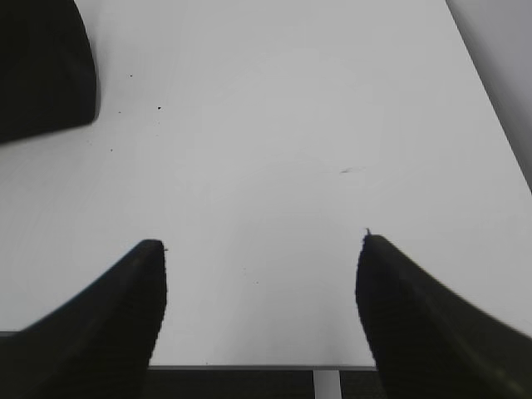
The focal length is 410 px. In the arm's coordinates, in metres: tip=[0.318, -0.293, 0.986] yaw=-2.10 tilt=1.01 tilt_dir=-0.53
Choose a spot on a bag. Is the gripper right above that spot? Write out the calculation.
Bag: at (41, 67)
Spot straight below the gripper: (259, 381)
Error right in the image ≈ -0.196 m
Error up in the image ≈ 0.252 m
Image right, in the arm's axes = (cos(yaw), sin(yaw)) = (cos(-2.10), sin(-2.10)) = (-0.505, -0.863)
Image up, in the arm's axes = (-sin(yaw), cos(yaw)) = (0.863, -0.505)
Move = error right * image right + error up * image up = -0.196 * (-0.505, -0.863) + 0.252 * (0.863, -0.505) = (0.316, 0.042) m
Target = tip + move = (0.318, -0.293) + (0.316, 0.042) = (0.634, -0.251) m
Distance to move = sqrt(0.316^2 + 0.042^2) = 0.319 m
Lined up (within 0.02 m)? 0.319 >= 0.02, so no
